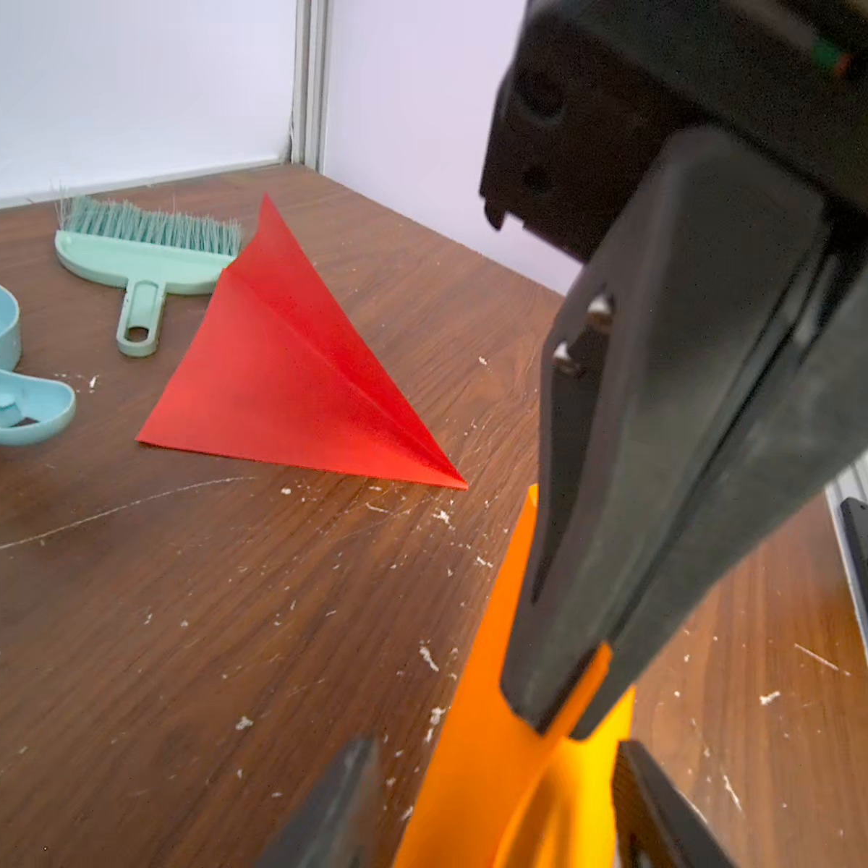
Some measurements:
Lining the jaws up with the brush requires a translation of 25 centimetres left and 6 centimetres up.
Taken left-right from the claw, the red paper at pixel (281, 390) is located 14 centimetres left.
From the lens, the brush is about 37 centimetres away.
The distance between the lens and the red paper is 33 centimetres.
